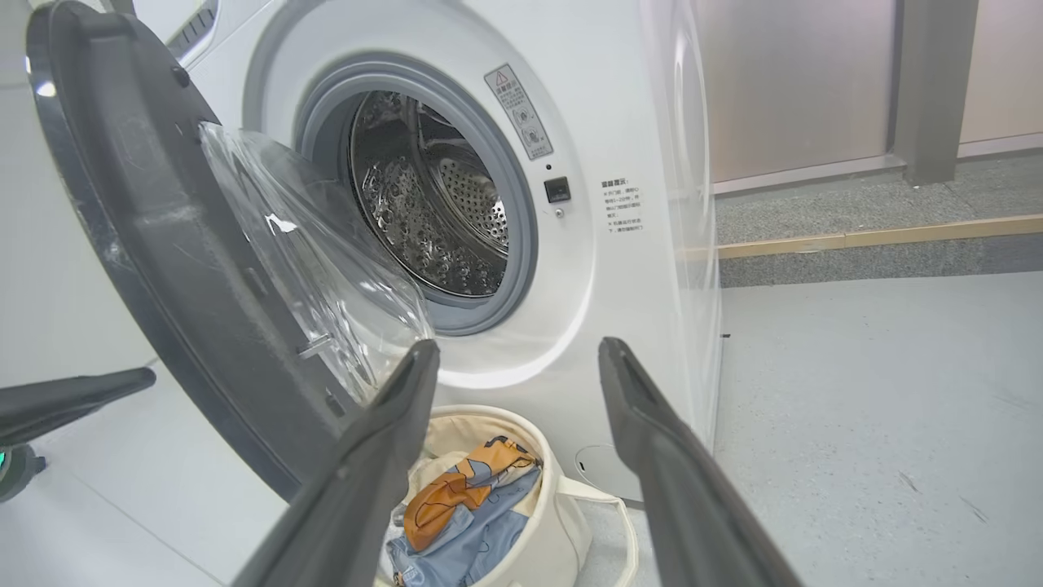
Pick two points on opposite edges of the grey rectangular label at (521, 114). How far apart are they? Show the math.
Physical size ≈ 8.6 cm
Edge pixels: (496, 69), (544, 156)
Apparent size = √((544 − 496)² + (156 − 69)²) = 99 px
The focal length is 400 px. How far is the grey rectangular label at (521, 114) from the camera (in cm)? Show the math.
Depth = focal length × physical size ÷ apparent size = 400 × 8.6 ÷ 99 = 34.7 cm
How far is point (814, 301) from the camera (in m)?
0.881
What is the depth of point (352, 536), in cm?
6.2
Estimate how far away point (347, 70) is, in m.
0.411
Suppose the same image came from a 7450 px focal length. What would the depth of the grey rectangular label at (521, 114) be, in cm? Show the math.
Depth = focal length × physical size ÷ apparent size = 7450 × 8.6 ÷ 99 = 647.2 cm
